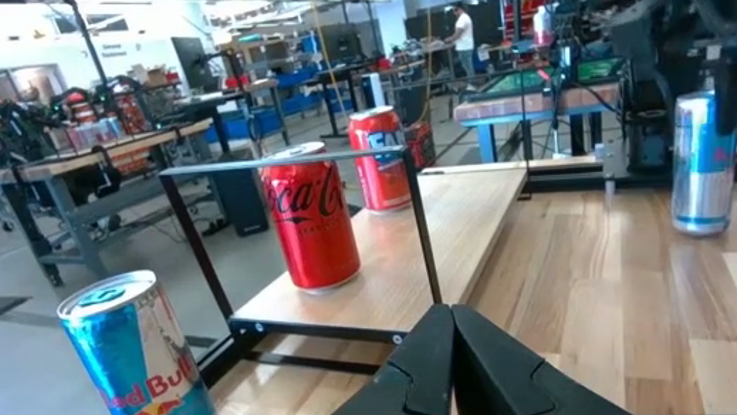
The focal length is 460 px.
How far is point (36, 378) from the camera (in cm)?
207.5
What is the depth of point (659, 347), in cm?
33.5
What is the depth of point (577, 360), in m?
0.34
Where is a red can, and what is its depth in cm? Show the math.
Position in the image: (304, 191)
Edge pixels: (277, 232), (348, 216)
Size in the image = √((348 − 277)² + (232 − 216)²) = 73 px
True size ≈ 6.2 cm
Depth = focal length × true size / size in the image = 460 × 6.2 / 73 = 39.1 cm
